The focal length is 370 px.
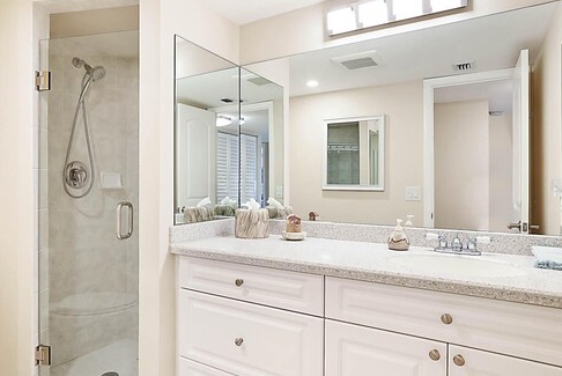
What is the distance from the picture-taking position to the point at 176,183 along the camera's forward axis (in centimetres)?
189

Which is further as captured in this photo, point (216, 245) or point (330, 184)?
point (330, 184)

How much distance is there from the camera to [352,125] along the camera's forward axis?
6.86 ft

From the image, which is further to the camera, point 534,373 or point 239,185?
point 239,185

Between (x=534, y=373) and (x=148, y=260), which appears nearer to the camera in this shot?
(x=534, y=373)

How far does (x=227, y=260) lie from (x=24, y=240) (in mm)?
1143

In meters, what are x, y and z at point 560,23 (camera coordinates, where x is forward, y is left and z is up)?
(1.65, -1.14, 0.68)

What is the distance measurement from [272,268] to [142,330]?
782 mm

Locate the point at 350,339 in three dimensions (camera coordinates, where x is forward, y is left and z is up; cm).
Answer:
(140, -25, -55)

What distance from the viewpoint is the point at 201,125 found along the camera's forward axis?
214cm

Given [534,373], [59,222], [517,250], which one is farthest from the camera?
[59,222]

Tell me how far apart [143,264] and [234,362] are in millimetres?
628

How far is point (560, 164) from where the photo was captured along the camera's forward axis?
5.40 ft

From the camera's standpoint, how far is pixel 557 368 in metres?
1.14

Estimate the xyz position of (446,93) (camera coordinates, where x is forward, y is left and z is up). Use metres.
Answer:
(1.89, -0.79, 0.46)

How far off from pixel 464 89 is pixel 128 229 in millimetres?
1895

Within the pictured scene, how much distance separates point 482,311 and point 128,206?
5.70 feet

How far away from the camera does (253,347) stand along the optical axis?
5.24 feet

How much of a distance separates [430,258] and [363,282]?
1.57 ft

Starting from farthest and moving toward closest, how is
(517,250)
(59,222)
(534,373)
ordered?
(59,222) → (517,250) → (534,373)

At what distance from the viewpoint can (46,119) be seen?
197cm

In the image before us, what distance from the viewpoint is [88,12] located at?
205 centimetres

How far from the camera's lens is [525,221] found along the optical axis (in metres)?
1.74
